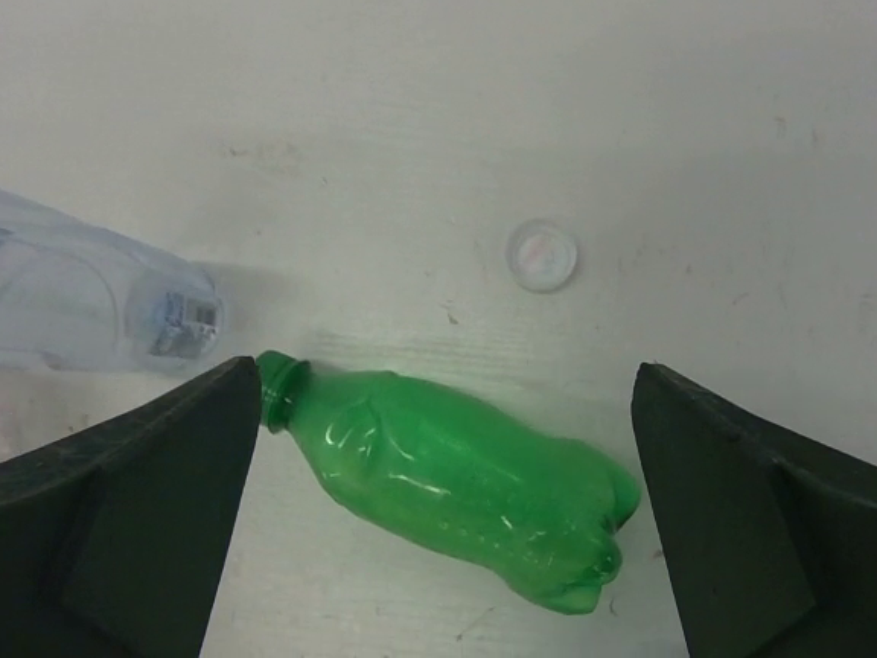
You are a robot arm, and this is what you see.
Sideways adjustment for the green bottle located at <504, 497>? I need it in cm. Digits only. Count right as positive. 2.0
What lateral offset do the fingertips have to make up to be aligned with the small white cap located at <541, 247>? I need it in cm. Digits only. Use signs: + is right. 4.1
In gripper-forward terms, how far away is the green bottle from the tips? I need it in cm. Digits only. 1.3
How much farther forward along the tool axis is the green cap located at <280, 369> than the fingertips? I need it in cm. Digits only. 6.7
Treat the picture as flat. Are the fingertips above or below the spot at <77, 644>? above
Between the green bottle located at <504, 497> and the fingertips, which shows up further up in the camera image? the fingertips
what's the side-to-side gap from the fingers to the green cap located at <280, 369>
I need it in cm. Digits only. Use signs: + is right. -6.9
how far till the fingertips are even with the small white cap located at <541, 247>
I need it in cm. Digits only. 12.7
